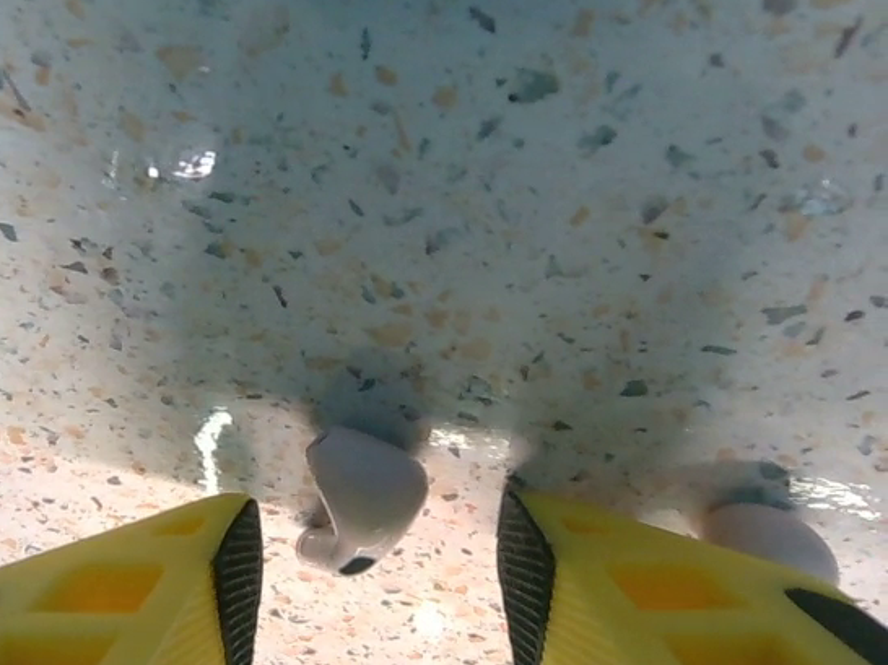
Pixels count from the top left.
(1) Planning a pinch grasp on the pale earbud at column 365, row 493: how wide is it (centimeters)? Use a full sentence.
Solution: The pale earbud at column 365, row 493 has a width of 1.3 cm.
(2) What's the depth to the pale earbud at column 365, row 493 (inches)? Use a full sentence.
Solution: Relative to the camera, the pale earbud at column 365, row 493 sits at a depth of 3.1 in.
